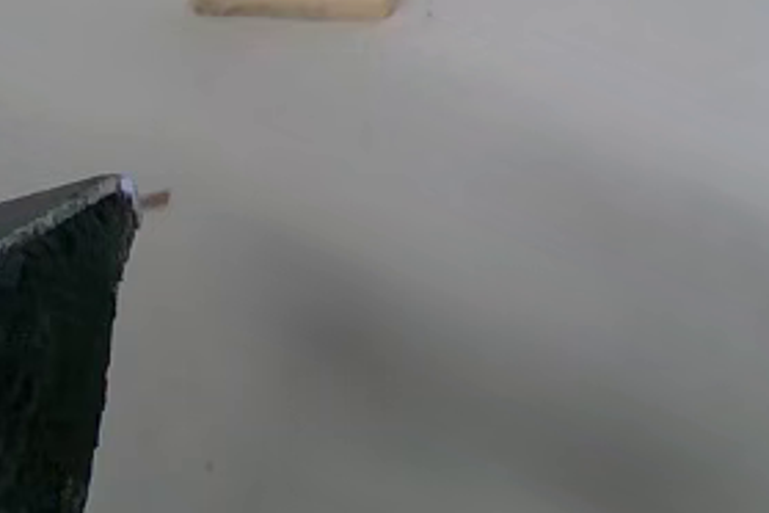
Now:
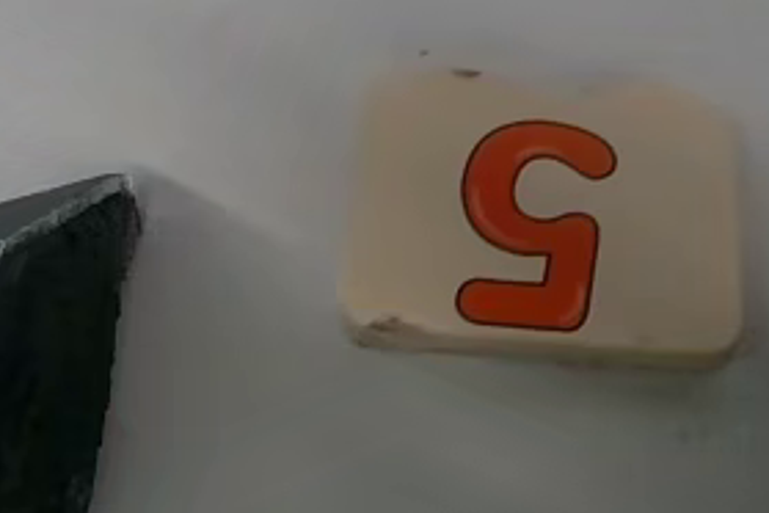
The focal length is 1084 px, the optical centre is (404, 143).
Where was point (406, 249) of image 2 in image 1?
out of view
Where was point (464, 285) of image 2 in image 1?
out of view
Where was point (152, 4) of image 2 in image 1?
out of view
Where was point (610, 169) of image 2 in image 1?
out of view
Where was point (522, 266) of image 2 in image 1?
out of view
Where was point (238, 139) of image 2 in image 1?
out of view
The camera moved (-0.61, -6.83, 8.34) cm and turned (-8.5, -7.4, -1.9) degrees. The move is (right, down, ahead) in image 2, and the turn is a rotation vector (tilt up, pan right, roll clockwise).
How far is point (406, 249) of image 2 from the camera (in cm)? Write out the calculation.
Match in image 1: out of view, so can't triangulate
Estimated depth ≈ 9.7 cm
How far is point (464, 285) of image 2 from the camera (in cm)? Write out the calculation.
Match in image 1: out of view, so can't triangulate
Estimated depth ≈ 9.5 cm
